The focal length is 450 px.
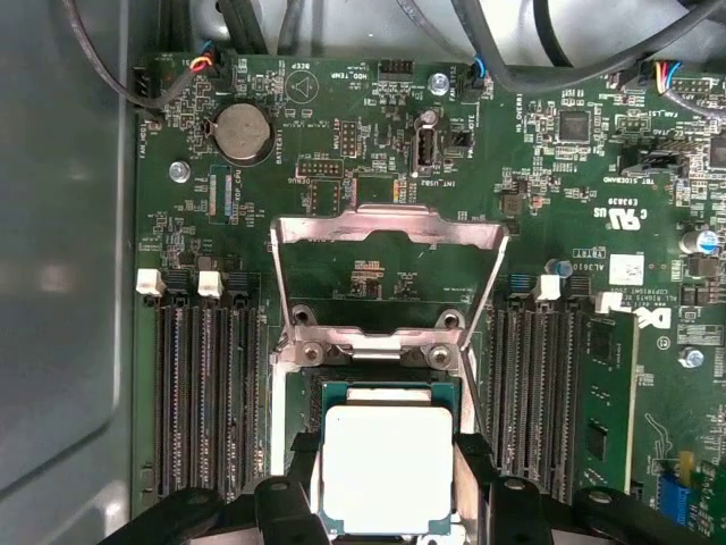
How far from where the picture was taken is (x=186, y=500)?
99 mm

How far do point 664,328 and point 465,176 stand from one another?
9.7 cm

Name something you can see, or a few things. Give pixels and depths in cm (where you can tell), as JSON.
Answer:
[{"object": "metal load plate", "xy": [391, 233]}, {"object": "motherboard", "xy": [374, 136], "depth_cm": 16.7}, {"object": "cpu", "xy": [386, 468], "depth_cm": 14.4}]

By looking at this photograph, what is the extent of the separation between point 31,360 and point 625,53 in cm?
21.3

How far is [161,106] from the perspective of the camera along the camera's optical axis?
152 millimetres

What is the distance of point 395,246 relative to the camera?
0.554ft

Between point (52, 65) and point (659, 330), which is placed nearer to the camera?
point (52, 65)

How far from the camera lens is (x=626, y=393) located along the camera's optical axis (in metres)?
0.139

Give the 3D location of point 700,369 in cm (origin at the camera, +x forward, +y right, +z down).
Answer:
(17.2, 13.1, 3.5)

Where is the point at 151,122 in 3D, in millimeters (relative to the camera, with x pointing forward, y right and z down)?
(166, -79, -58)

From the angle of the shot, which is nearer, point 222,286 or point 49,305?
point 49,305

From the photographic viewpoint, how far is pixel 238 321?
165mm

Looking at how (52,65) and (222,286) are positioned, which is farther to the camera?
(222,286)

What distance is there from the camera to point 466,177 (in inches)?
6.63

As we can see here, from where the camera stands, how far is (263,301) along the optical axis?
0.168 meters

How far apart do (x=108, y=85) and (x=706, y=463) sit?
9.61 inches

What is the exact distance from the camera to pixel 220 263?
166mm

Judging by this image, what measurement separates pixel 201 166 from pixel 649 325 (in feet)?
0.593
